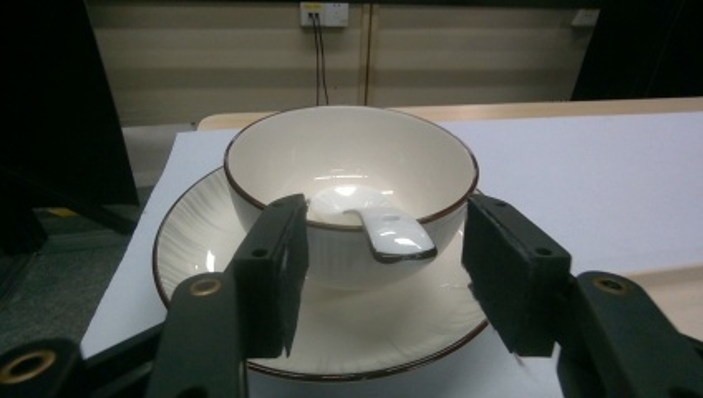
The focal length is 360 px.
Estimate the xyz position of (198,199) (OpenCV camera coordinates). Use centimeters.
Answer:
(-9.0, 0.0, 21.0)

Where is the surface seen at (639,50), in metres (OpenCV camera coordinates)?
(0.937, -0.485, 1.164)

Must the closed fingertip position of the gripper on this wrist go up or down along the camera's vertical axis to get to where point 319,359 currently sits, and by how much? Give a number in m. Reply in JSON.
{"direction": "down", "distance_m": 0.057}

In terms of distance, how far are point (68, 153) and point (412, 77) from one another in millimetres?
1190

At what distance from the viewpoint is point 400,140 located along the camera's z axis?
0.691 feet

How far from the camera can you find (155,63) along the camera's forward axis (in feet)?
3.95

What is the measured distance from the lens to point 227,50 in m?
1.23

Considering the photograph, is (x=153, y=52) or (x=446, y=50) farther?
(x=446, y=50)

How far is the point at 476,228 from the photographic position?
0.09m

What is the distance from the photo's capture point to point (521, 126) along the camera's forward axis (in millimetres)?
383

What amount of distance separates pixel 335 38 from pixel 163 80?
61.9 cm

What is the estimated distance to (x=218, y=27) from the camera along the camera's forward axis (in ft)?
3.88

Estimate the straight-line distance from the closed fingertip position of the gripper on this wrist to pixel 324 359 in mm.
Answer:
69

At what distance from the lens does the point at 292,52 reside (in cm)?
127.4

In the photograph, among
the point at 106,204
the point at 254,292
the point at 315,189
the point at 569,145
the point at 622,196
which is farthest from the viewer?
the point at 106,204

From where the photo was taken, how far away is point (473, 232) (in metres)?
0.09

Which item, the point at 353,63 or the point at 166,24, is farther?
the point at 353,63

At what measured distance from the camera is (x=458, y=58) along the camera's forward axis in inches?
56.63

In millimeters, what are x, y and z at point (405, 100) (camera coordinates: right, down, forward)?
(222, -412, 1497)

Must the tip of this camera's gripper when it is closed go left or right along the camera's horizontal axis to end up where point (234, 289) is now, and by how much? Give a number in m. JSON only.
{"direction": "left", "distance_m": 0.031}

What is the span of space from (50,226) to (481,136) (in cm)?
140.2

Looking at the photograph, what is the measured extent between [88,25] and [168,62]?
37.1 centimetres

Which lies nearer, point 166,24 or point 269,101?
point 166,24

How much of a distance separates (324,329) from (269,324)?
9.8 centimetres

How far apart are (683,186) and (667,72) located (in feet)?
4.10

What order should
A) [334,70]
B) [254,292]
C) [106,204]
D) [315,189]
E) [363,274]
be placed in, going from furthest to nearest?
[334,70], [106,204], [315,189], [363,274], [254,292]

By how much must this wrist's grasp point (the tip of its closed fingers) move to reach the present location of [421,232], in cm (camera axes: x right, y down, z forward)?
(1.3, 0.3, 0.1)
